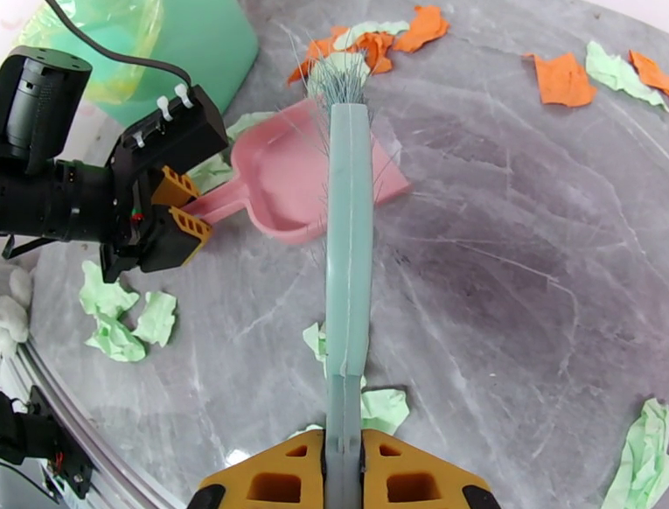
When the spot at pixel <556, 108> and the spot at pixel <397, 67> are compared by camera distance, the farther is the spot at pixel <397, 67>.
The distance between the lens and the spot at pixel <302, 327> is 28.1 centimetres.
In this image, the depth of the spot at pixel <165, 501> is roughly 26.3 centimetres.
Comparing the spot at pixel <385, 352> and the spot at pixel <497, 87>, the more distant object is the spot at pixel <497, 87>.
From the viewpoint of this photo, the spot at pixel <428, 474> is 6.8 centimetres away.
